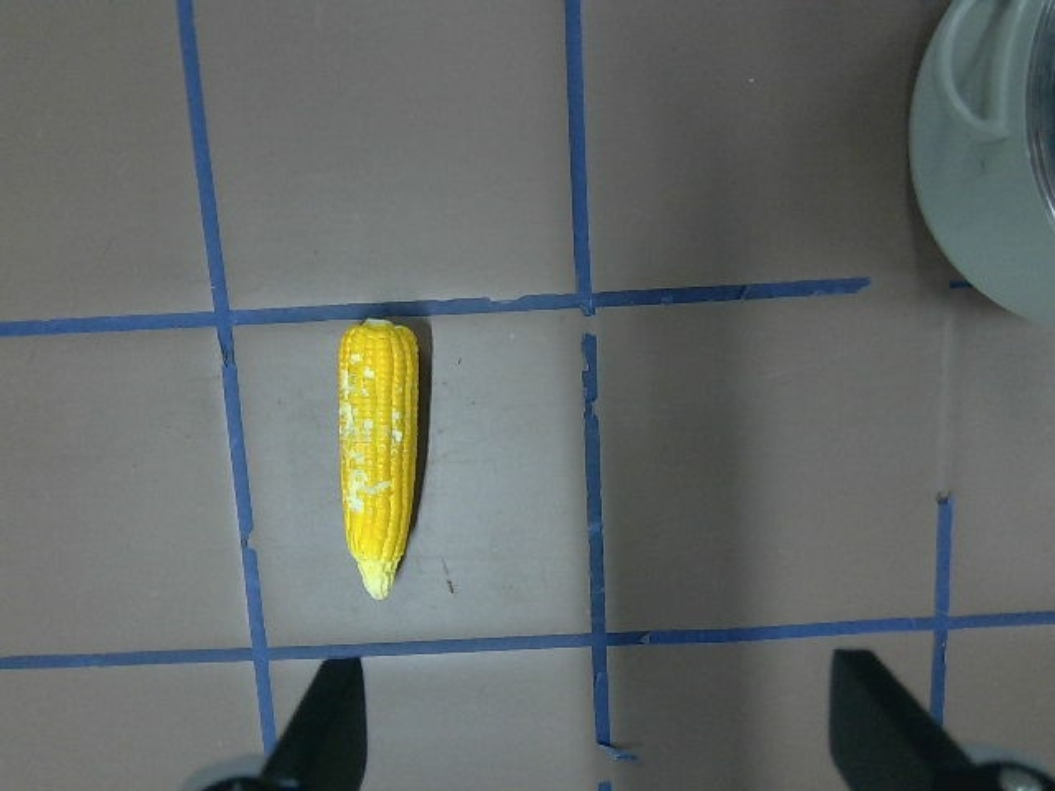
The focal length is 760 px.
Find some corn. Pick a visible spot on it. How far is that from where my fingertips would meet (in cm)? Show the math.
Where the fingertips would meet: pixel (591, 672), depth ≈ 16.0 cm
Corn: pixel (379, 350), depth ≈ 45.9 cm
Forward = object depth − fingertip depth = 45.9 − 16.0 = 29.9 cm
Right of the fingertips ≈ -10.4 cm
Down from the fingertips ≈ -8.7 cm
Distance = √(forward² + right² + down²) = √(29.9² + (-10.4)² + (-8.7)²) = 32.8 cm
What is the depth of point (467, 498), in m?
0.52
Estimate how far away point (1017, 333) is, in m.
0.50
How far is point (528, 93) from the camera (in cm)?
47.4
